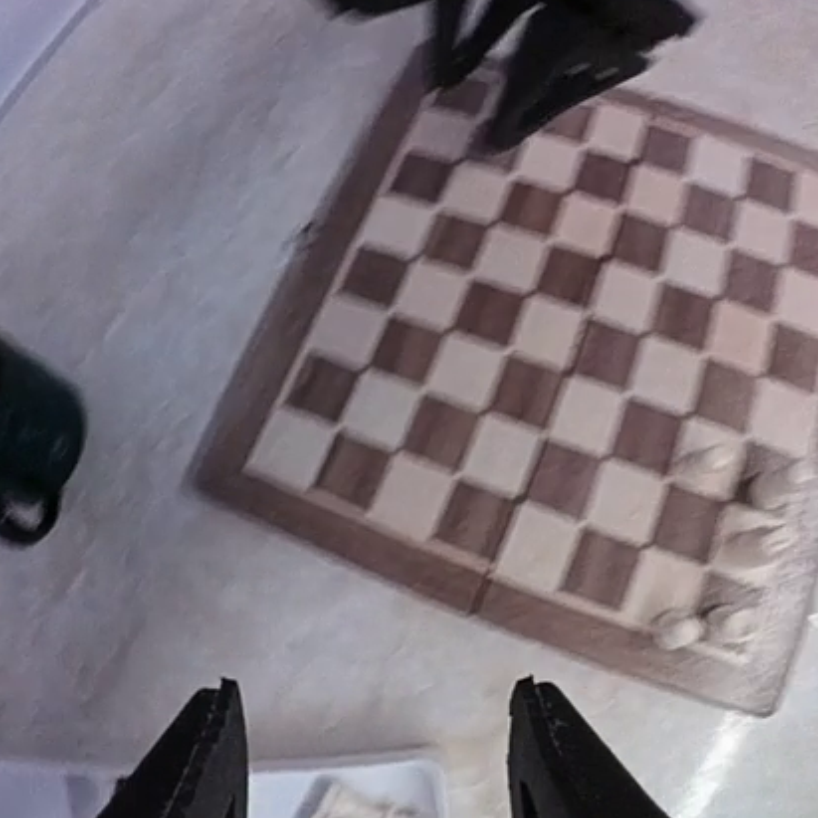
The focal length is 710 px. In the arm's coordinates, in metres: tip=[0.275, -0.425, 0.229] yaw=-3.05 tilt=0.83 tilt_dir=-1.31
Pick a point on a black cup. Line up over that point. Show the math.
Black cup: pixel (20, 438)
Going straight down, the gripper lands at: (462, 651)
Offset right in the image: about -0.203 m
Offset up in the image: about 0.096 m
Image right, in the arm's axes = (cos(yaw), sin(yaw)) = (cos(-3.05), sin(-3.05)) = (-0.996, -0.091)
Image up, in the arm's axes = (-sin(yaw), cos(yaw)) = (0.091, -0.996)
Move = offset right * image right + offset up * image up = -0.203 * (-0.996, -0.091) + 0.096 * (0.091, -0.996) = (0.211, -0.077) m
Target = tip + move = (0.275, -0.425) + (0.211, -0.077) = (0.486, -0.502) m
Distance to move = sqrt(0.211^2 + (-0.077)^2) = 0.225 m
Lined up before moving (within 0.02 m)? 0.225 >= 0.02, so no
